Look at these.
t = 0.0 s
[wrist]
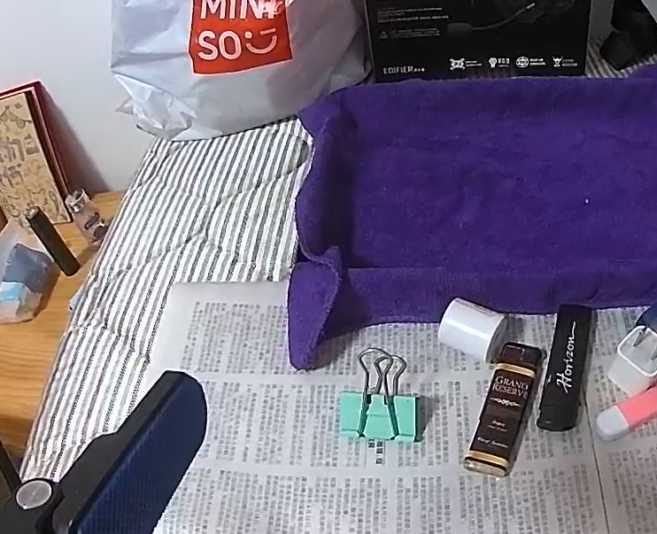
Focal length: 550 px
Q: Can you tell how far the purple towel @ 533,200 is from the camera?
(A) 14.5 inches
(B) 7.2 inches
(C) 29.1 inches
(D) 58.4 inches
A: A
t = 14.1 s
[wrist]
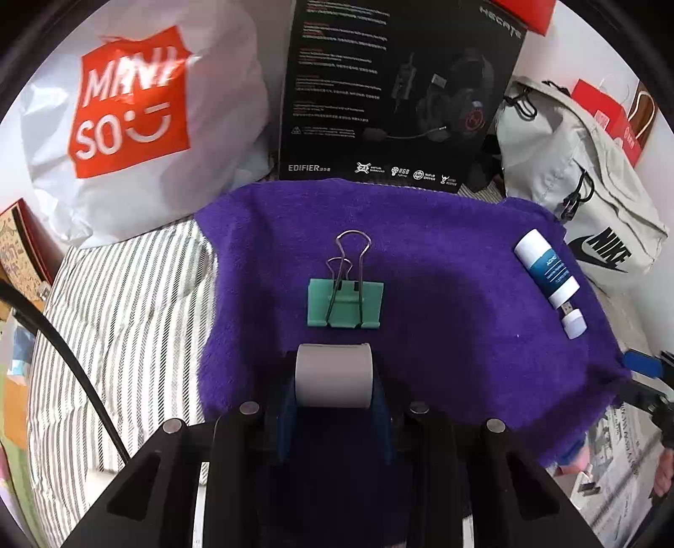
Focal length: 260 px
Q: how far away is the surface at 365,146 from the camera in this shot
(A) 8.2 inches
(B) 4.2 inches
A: A
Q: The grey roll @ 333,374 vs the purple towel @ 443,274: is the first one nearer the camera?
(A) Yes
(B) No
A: A
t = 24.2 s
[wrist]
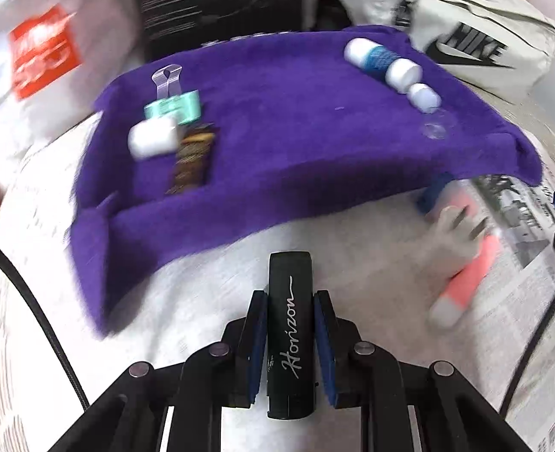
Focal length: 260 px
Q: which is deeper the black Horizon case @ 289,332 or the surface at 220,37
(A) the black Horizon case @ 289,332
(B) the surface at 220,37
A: B
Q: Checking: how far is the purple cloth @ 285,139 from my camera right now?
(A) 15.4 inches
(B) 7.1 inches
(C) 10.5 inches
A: B
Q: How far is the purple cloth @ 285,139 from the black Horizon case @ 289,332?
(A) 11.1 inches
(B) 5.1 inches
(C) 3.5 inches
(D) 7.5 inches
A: B
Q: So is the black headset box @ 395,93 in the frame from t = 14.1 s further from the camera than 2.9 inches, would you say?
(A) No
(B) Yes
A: B
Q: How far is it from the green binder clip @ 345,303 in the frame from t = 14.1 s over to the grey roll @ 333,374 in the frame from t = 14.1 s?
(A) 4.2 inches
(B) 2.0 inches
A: B
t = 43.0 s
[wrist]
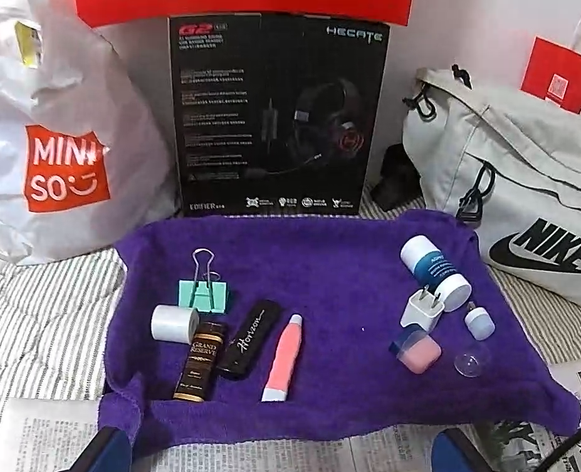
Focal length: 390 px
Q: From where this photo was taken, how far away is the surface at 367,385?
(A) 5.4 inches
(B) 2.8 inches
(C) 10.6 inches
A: C
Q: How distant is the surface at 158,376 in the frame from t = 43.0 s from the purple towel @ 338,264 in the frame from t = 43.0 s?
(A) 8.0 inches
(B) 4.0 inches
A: A
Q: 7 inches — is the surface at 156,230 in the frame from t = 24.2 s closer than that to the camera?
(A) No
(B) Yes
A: B
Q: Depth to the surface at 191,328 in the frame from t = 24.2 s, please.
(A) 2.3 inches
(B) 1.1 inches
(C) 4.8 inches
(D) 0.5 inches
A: C
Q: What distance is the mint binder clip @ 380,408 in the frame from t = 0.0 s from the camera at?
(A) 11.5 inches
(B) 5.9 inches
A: A
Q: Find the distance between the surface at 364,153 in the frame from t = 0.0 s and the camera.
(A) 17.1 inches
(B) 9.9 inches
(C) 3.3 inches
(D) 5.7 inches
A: A
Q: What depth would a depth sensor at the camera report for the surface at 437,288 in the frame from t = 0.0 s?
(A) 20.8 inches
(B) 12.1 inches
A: B
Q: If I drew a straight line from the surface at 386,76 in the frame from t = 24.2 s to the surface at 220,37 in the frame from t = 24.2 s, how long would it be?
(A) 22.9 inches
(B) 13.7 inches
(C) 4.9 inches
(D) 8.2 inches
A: D
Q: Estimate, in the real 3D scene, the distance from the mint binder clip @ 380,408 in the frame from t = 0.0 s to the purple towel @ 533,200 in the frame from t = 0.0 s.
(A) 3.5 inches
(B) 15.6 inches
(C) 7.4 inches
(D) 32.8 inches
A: C
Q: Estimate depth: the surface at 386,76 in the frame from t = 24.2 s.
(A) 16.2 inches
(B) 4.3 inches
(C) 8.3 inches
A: C
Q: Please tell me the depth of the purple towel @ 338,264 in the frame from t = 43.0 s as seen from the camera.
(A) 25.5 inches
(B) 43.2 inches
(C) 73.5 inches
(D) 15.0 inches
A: D
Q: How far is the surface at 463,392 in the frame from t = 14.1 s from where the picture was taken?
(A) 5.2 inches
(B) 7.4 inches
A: A
